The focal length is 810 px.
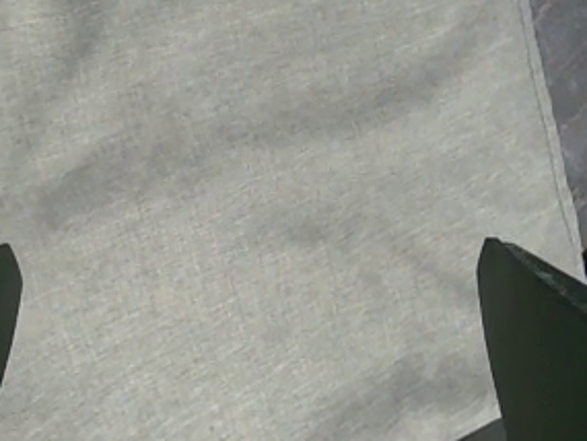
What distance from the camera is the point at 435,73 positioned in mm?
433

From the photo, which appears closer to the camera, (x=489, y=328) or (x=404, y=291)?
(x=489, y=328)

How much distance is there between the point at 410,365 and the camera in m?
0.43

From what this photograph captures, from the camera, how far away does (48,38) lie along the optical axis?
30.7cm

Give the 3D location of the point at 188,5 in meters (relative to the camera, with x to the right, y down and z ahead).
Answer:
(-0.046, -0.093, 0.342)

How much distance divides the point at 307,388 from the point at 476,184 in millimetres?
152

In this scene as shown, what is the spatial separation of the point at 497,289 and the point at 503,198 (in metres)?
0.34

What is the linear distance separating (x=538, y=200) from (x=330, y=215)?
0.16m

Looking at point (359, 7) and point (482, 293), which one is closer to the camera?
point (482, 293)

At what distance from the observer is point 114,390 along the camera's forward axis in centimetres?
33.5

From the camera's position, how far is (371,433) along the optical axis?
1.380ft

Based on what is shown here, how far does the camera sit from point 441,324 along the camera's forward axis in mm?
447

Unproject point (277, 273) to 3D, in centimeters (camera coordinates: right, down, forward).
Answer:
(-0.8, 2.4, 38.0)

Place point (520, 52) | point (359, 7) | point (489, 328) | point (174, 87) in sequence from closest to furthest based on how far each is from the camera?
point (489, 328)
point (174, 87)
point (359, 7)
point (520, 52)

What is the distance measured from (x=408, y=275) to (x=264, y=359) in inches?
3.80

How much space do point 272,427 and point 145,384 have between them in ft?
0.24

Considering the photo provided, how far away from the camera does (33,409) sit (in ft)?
1.03

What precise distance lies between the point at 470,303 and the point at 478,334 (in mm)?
19

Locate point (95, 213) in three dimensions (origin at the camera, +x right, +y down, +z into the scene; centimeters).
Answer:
(-8.0, -0.3, 32.4)

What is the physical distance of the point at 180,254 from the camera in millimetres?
349

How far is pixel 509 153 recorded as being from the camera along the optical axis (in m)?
0.47

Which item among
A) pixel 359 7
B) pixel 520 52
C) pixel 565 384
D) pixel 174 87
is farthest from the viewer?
pixel 520 52

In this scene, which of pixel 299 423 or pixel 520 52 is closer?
pixel 299 423
